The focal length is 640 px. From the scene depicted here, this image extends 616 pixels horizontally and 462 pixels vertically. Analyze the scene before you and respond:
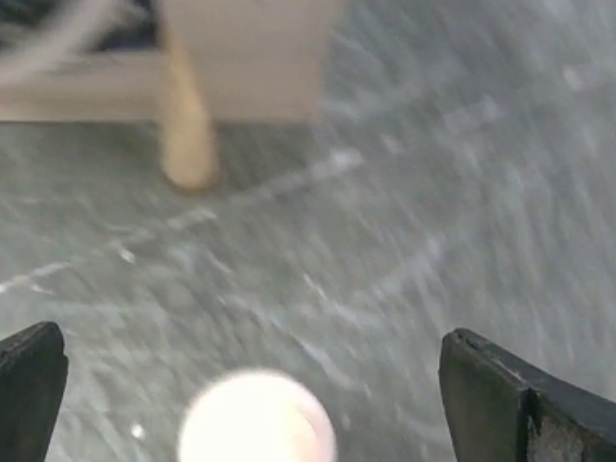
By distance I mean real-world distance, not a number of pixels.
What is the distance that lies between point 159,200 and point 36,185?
0.082m

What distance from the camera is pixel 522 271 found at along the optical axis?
1.481ft

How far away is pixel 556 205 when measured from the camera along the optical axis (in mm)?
470

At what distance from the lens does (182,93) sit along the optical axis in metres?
0.314

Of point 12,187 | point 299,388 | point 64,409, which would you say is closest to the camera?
point 299,388

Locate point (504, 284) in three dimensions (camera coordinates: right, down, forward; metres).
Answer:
(0.136, 0.037, 0.447)

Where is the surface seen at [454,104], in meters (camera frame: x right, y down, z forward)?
(0.107, -0.093, 0.480)

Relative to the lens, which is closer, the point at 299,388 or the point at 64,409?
the point at 299,388

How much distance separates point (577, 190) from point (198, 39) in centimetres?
29.3

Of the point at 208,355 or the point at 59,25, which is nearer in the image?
the point at 59,25

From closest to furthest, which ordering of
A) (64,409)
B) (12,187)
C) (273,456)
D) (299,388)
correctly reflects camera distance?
(273,456)
(299,388)
(64,409)
(12,187)

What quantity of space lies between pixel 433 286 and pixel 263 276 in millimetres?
117

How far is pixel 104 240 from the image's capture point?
413 millimetres

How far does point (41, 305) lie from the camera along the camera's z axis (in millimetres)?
396

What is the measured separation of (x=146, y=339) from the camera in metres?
0.400

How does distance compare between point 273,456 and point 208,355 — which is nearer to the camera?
point 273,456

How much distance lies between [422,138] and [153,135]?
0.627 feet

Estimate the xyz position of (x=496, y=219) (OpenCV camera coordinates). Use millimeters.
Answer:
(133, -8, 459)

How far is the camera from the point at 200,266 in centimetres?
41.8

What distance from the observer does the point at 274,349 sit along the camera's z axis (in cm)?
41.1

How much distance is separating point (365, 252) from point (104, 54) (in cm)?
20.8

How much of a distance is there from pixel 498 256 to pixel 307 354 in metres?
0.152

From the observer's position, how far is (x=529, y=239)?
459 millimetres
